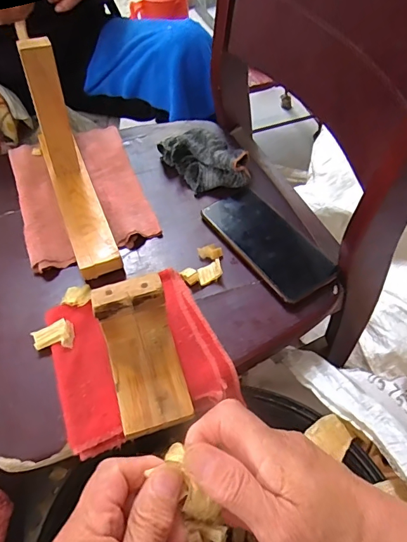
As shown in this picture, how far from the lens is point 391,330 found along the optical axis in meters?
0.658

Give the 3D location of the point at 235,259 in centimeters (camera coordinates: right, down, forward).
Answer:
(3.6, -1.2, 47.5)

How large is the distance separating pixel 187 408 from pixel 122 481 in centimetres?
12.4

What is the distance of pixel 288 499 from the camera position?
22.1 centimetres

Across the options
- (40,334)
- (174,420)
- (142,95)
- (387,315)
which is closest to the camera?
(174,420)

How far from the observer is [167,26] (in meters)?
0.698

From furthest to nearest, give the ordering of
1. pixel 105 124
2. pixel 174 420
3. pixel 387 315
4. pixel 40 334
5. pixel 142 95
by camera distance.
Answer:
pixel 105 124, pixel 142 95, pixel 387 315, pixel 40 334, pixel 174 420

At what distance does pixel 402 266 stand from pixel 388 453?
0.425 meters

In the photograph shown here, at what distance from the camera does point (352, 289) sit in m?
0.473

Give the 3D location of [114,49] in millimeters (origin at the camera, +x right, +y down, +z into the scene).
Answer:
(-164, -408, 782)

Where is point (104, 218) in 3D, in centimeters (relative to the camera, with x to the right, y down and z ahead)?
(-11.5, -6.1, 49.2)

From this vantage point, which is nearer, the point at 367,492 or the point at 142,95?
the point at 367,492

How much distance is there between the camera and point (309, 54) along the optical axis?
1.438ft

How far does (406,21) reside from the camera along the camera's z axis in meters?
0.322

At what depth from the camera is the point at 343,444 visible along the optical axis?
0.371 m

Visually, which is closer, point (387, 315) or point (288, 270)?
point (288, 270)

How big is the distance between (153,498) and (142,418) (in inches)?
4.75

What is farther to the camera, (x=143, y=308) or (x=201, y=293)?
(x=201, y=293)

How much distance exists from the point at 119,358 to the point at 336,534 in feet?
0.766

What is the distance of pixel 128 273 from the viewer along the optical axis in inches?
18.60

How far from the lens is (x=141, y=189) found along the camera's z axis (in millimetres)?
554

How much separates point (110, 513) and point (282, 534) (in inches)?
3.60

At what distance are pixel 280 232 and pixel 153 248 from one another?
14.8 centimetres
